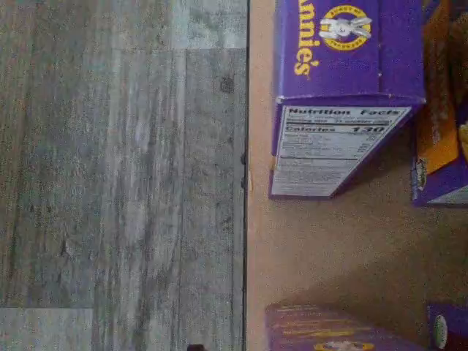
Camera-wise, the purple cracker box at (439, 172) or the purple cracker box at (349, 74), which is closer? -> The purple cracker box at (349, 74).
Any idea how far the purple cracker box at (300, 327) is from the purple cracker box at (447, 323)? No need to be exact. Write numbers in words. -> Fourteen centimetres.
